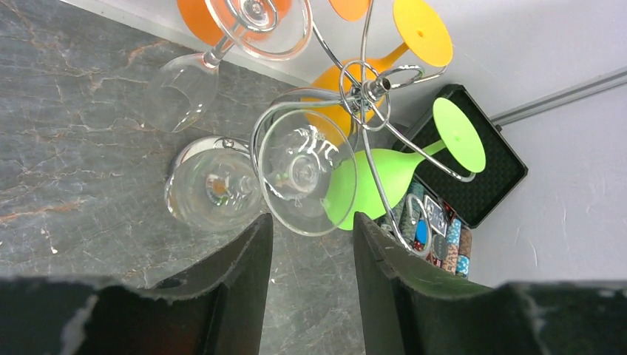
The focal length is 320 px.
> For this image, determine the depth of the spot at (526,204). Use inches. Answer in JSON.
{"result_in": 32}
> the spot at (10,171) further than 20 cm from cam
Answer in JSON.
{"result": true}
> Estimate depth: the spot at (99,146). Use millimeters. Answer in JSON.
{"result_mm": 409}
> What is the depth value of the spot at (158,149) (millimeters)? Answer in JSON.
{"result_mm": 452}
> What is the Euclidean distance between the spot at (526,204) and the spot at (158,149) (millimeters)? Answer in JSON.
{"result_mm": 837}
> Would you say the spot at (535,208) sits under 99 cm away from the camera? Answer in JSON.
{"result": true}
